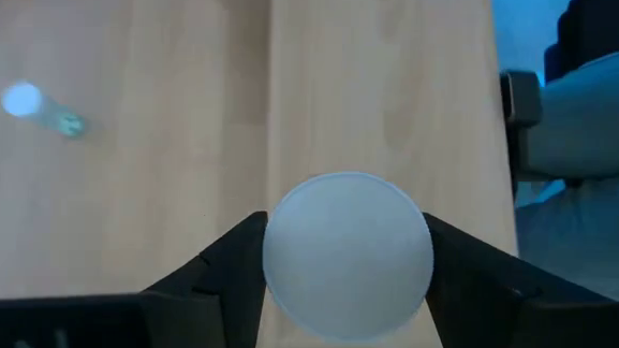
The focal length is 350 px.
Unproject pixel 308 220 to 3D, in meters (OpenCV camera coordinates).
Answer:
(0.000, 0.012, 0.093)

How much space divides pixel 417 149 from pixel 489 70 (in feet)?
0.322

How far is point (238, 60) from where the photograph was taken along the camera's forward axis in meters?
0.335

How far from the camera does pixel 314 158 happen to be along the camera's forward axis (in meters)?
0.276

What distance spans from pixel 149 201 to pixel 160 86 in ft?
0.356

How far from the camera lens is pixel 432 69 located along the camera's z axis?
0.294 metres

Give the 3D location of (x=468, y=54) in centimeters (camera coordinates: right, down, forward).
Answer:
(13.8, -10.4, 29.8)

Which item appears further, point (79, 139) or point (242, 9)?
point (242, 9)

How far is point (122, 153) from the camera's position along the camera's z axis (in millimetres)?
313

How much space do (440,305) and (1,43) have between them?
43.1 cm

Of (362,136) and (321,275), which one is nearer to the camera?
(321,275)

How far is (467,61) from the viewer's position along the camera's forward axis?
11.69 inches

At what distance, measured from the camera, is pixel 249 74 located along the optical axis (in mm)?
333

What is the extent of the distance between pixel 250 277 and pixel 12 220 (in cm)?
32.1

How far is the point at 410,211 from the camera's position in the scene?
9.1 cm

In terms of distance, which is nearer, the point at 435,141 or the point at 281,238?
the point at 281,238

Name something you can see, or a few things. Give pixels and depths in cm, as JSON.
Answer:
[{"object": "white-capped bottle", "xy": [348, 257], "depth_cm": 9.1}, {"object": "small bottle", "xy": [38, 109], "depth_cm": 26.3}]

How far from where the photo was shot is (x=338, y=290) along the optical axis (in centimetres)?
9.1
